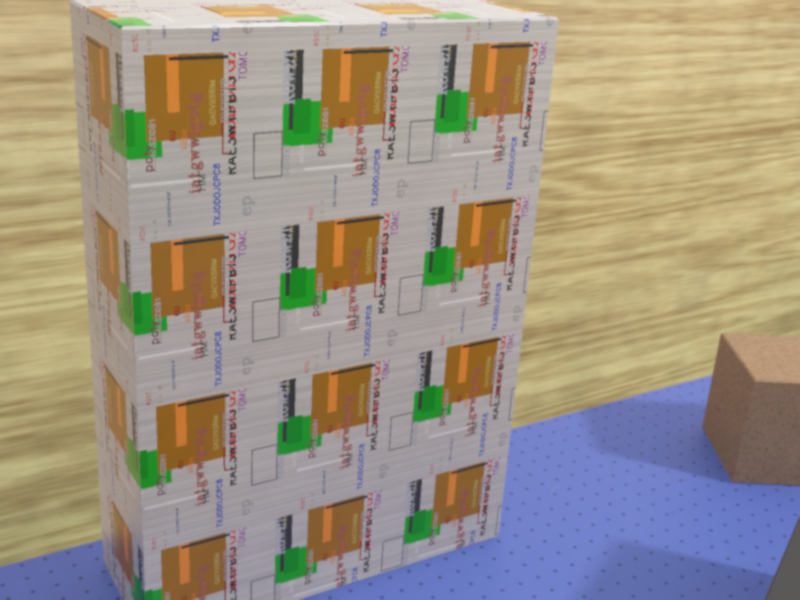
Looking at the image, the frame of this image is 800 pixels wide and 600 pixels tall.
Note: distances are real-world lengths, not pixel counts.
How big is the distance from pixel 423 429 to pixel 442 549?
6.5 centimetres

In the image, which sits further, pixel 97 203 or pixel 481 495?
pixel 481 495

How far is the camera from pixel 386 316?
38.9 cm

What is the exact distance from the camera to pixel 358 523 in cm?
42.0

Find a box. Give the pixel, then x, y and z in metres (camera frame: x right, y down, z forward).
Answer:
[303, 281], at (-0.034, -0.006, 0.364)

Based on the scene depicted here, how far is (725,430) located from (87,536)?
20.09 inches

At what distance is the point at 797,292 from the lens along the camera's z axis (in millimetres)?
1188

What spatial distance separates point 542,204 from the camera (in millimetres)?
934

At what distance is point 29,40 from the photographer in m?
0.66

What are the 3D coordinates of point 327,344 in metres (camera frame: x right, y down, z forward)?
(-0.026, 0.016, 0.379)

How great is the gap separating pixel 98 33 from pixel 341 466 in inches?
7.21

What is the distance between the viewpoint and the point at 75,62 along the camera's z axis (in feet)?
1.15

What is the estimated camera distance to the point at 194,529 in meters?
0.38

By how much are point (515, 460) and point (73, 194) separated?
0.37 meters

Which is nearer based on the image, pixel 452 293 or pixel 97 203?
pixel 97 203

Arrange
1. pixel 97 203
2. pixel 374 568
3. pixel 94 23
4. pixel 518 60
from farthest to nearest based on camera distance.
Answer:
pixel 374 568, pixel 518 60, pixel 97 203, pixel 94 23

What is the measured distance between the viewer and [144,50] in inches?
12.05

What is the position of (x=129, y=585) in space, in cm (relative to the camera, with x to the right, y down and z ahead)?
(-10.4, 11.0, 39.9)
